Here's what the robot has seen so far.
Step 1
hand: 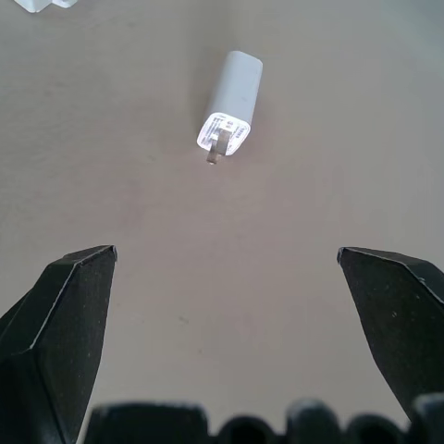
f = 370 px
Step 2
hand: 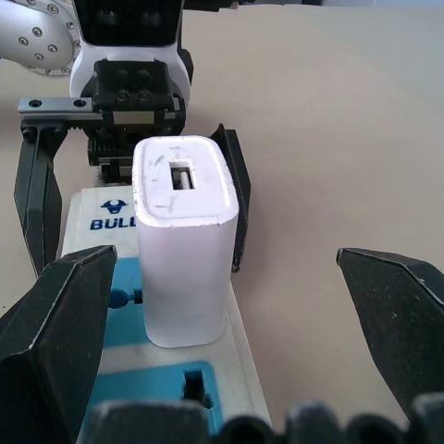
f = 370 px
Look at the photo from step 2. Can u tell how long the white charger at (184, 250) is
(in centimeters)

I'd put the white charger at (184, 250) at 6.2 centimeters.

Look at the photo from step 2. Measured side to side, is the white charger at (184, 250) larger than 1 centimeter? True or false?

True.

